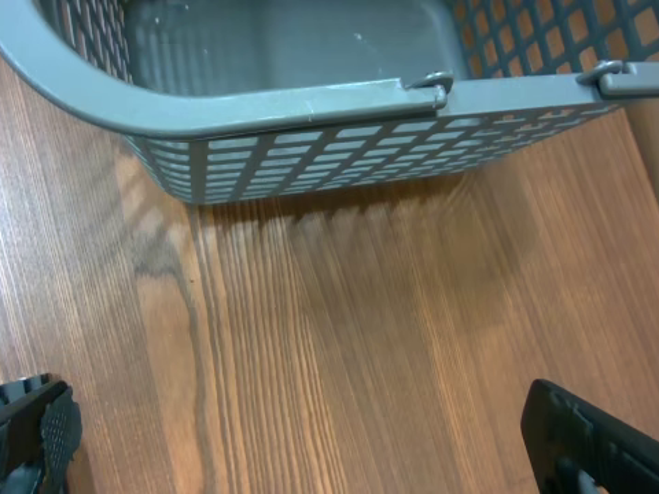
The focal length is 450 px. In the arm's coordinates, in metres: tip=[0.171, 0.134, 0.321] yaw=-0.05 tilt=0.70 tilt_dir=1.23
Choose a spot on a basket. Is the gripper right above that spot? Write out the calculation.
Basket: pixel (271, 98)
Spot straight below the gripper: (213, 355)
Gap right in the image ≈ 0.002 m
Gap up in the image ≈ 0.106 m
Image right, in the arm's axes = (cos(yaw), sin(yaw)) = (cos(-0.05), sin(-0.05)) = (0.999, -0.050)
Image up, in the arm's axes = (-sin(yaw), cos(yaw)) = (0.050, 0.999)
Move = gap right × image right + gap up × image up = 0.002 × (0.999, -0.050) + 0.106 × (0.050, 0.999) = (0.007, 0.106) m
Goal = tip + move = (0.171, 0.134) + (0.007, 0.106) = (0.178, 0.240) m
Distance to move = √(0.007² + 0.106²) = 0.106 m
Lined up (within 0.02 m)? 0.106 ≥ 0.02, so no
